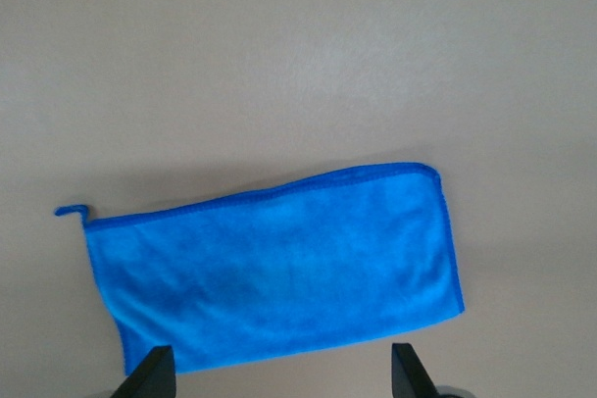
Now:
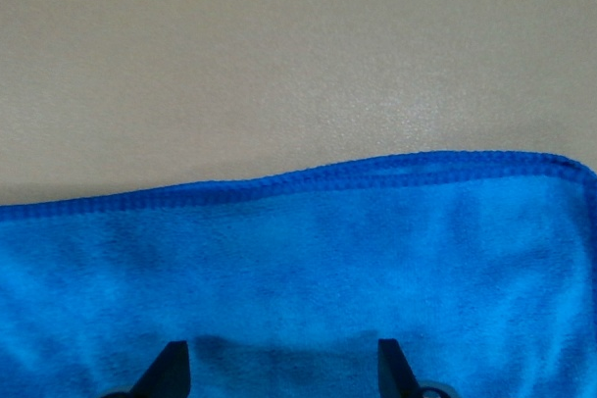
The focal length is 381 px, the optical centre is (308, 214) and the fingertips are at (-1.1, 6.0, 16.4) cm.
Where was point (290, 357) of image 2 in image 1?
[299, 272]
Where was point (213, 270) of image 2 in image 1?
[257, 233]
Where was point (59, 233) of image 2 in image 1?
[181, 223]
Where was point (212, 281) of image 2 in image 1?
[257, 239]
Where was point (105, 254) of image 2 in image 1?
[204, 231]
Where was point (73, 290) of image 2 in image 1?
[190, 249]
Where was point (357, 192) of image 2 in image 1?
[323, 190]
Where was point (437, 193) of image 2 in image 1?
[363, 186]
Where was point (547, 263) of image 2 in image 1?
[421, 215]
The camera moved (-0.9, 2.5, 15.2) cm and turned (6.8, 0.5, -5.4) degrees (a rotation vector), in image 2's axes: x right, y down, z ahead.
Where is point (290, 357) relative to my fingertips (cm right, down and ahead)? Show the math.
In image 1: (299, 272)
Lens distortion: small
Without the rotation = (299, 272) rotated by (-6.8, -0.5, 5.4) degrees = (288, 318)
Disparity in y = 318 − 357 = -39 px
Pixels from centre = 318 − 214 = 104 px
Depth = (focal length × move down − pixels from centre × move ahead) ÷ disparity = (381 × 2.5 − 104 × 15.2) ÷ (-39) = (952.5 − 1580.8) ÷ (-39) = -628.3 ÷ (-39) = 16.1 cm
Right of the camera = (x − centre x) × depth ÷ focal length = (290 − 308) × 16.1 ÷ 381 = -0.8 cm
Down from the camera = (y − centre y) × depth ÷ focal length = (357 − 214) × 16.1 ÷ 381 = 6.0 cm
Offset = (right, down, depth) − fingertips = (-0.8, 6.0, 16.1) − (-1.1, 6.0, 16.4) = (0.3, 0.0, -0.3) cm
Between the fingers? yes
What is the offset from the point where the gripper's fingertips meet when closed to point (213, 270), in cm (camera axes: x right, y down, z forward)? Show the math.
In image 1: (257, 233)
Lens distortion: small
Without the rotation = (257, 233) rotated by (-6.8, -0.5, 5.4) degrees = (249, 274)
Disparity in x = 249 − 213 = 36 px
Pixels from centre = 249 − 308 = -59 px
Depth = (focal length × move right − pixels from centre × move ahead) ÷ disparity = (381 × (-0.9) − (-59) × 15.2) ÷ 36 = (-342.9 − (-896.8)) ÷ 36 = 553.9 ÷ 36 = 15.4 cm
Right of the camera = (x − centre x) × depth ÷ focal length = (213 − 308) × 15.4 ÷ 381 = -3.8 cm
Down from the camera = (y − centre y) × depth ÷ focal length = (270 − 214) × 15.4 ÷ 381 = 2.3 cm
Offset = (right, down, depth) − fingertips = (-3.8, 2.3, 15.4) − (-1.1, 6.0, 16.4) = (-2.7, -3.7, -1.0) cm
Between the fingers? no
